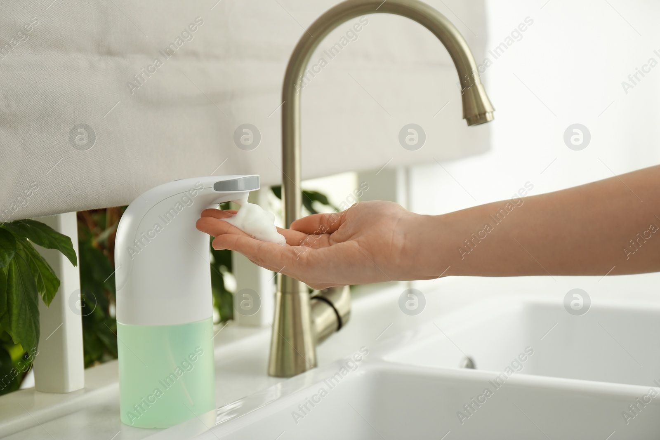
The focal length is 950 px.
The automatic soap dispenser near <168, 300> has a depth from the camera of 721 millimeters.
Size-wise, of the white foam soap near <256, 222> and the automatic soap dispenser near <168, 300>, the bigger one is the automatic soap dispenser.
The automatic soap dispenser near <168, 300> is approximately 73 millimeters in width.
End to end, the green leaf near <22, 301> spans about 84 millimeters.
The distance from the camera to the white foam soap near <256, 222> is 747 millimeters.
